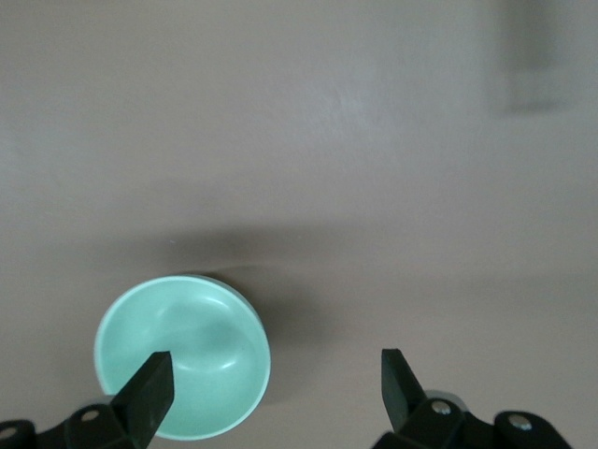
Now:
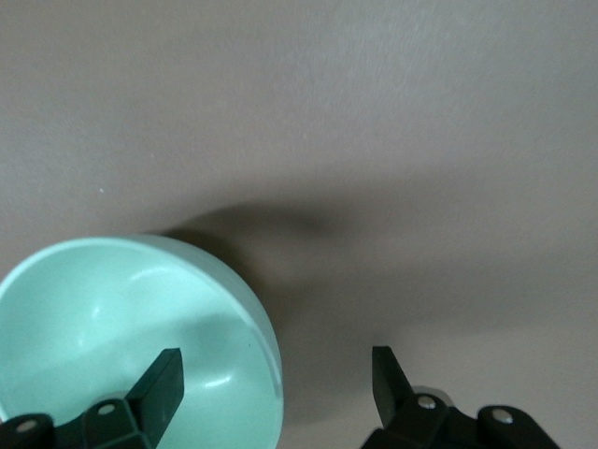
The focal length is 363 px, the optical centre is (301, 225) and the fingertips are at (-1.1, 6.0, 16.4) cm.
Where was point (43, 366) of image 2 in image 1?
[128, 349]
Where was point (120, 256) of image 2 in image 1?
[183, 286]
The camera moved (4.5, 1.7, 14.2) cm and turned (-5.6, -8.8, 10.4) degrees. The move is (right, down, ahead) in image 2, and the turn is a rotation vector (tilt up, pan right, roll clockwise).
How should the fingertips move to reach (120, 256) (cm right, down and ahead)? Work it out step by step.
In image 1: (183, 286)
Lens distortion: small
Corrected for the turn = (183, 286) rotated by (5.6, 8.8, -10.4) degrees = (252, 263)
Parallax in x = 252 - 120 = 132 px
Pixels from centre = 252 - 301 = -49 px
Depth = (focal length * move right - pixels from centre * move ahead) / parallax = (363 * 4.5 - (-49) * 14.2) / 132 = (1633.5 - (-695.8)) / 132 = 2329.3 / 132 = 17.6 cm
Right of the camera = (x - centre x) * depth / focal length = (120 - 301) * 17.6 / 363 = -8.8 cm
Down from the camera = (y - centre y) * depth / focal length = (256 - 225) * 17.6 / 363 = 1.5 cm
Offset = (right, down, depth) - fingertips = (-8.8, 1.5, 17.6) - (-1.1, 6.0, 16.4) = (-7.7, -4.5, 1.2) cm
Is that point where the fingertips would close? no
